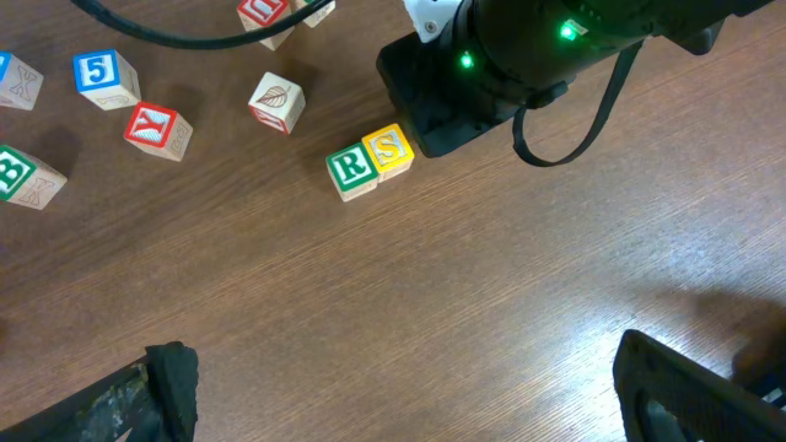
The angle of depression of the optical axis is 79°.
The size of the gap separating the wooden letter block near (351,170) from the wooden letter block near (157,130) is 110 millimeters.
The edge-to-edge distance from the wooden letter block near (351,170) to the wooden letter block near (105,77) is 158 millimeters.
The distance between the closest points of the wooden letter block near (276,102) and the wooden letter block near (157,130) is 49 millimeters.
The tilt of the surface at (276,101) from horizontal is 1°.
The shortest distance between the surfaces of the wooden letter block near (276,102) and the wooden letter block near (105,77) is 90 millimeters.
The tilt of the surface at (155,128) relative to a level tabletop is 1°.
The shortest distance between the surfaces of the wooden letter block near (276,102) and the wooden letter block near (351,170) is 44 millimeters.
